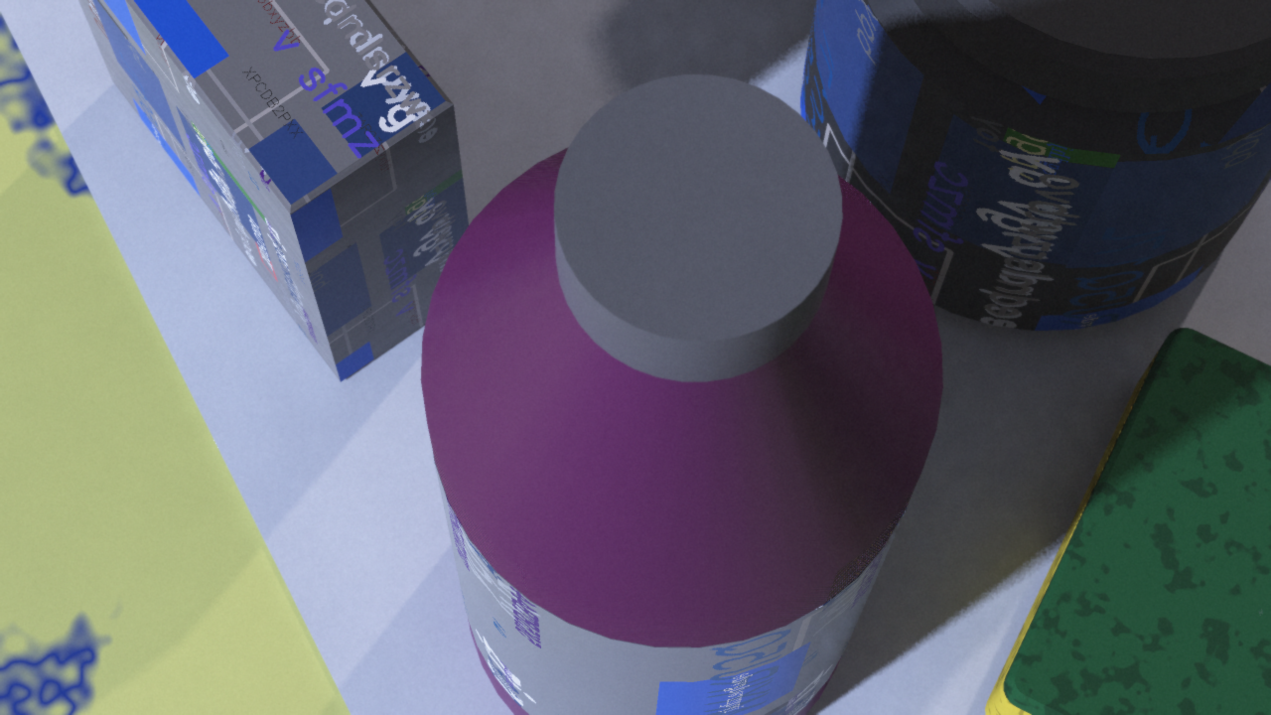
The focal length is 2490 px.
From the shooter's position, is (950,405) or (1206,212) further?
(950,405)

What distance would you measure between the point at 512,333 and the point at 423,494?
13.6 cm

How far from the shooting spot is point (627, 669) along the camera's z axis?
325 millimetres

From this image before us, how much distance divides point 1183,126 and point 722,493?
0.108 meters

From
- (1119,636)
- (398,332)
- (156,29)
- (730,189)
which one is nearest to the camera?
(730,189)

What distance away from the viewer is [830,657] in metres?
0.365

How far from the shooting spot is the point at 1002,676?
15.55 inches

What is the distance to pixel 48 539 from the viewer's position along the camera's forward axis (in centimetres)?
41.4

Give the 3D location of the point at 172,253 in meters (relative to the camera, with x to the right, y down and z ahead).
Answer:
(-0.080, -0.018, 0.430)

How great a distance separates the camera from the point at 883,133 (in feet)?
1.256

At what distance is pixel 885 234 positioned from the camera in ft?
1.001

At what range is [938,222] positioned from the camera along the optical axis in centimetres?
39.3

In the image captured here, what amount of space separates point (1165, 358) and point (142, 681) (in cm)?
17.4

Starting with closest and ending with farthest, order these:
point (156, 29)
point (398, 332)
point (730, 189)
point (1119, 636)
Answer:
point (730, 189), point (156, 29), point (1119, 636), point (398, 332)

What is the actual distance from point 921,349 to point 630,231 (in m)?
0.057

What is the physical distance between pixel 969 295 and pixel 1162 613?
2.47 inches

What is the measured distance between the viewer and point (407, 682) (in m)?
0.406

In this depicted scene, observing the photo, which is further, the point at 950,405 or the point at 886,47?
the point at 950,405

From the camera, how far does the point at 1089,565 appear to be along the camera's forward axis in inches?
15.25

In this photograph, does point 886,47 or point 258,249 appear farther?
point 258,249

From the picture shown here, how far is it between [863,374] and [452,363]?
1.94 inches

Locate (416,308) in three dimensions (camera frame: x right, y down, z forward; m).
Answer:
(-0.037, -0.008, 0.417)

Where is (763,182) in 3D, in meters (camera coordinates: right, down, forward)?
(0.013, -0.018, 0.259)
